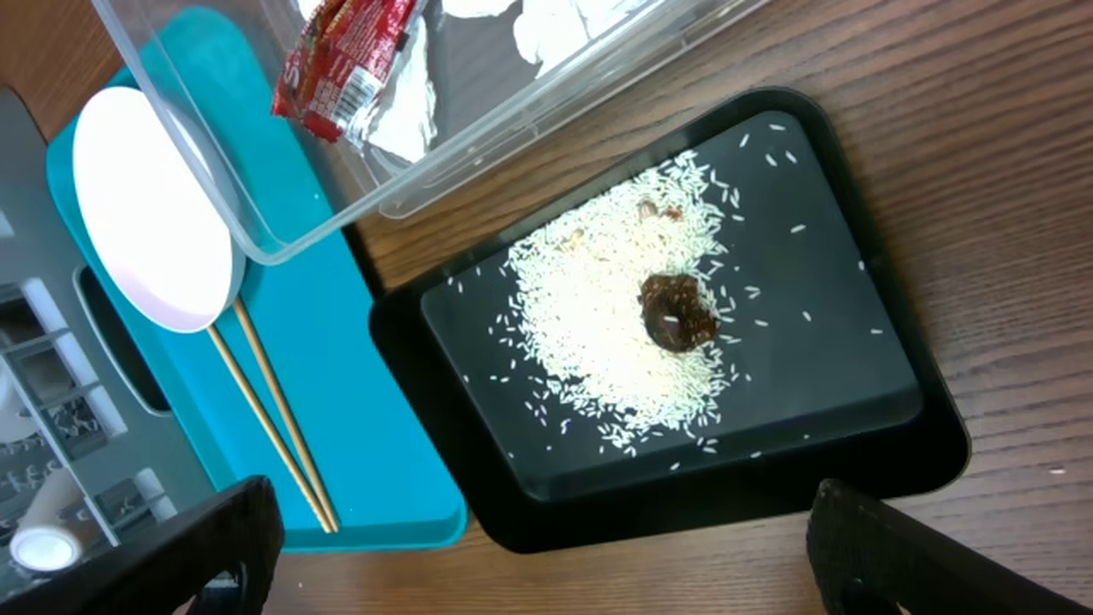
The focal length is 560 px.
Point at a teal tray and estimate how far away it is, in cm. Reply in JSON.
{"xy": [400, 504], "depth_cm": 45.0}
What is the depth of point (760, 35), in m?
0.240
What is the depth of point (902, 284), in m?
0.249
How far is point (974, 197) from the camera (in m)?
0.228
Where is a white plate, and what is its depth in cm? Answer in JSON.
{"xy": [173, 257], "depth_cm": 45.2}
